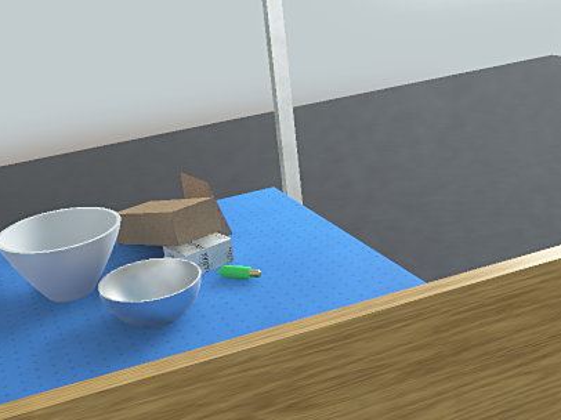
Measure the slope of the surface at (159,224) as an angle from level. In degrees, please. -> 90
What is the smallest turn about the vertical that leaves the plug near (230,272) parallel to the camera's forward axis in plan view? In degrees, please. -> 67
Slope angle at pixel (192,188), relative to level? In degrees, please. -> 90
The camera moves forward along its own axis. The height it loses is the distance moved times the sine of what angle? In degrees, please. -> 20
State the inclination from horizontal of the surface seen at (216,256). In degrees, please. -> 90
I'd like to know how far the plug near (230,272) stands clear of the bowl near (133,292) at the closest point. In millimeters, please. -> 61
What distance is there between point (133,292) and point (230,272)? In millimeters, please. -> 123
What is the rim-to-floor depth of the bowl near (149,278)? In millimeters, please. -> 45
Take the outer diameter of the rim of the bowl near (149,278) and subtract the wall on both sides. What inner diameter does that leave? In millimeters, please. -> 113
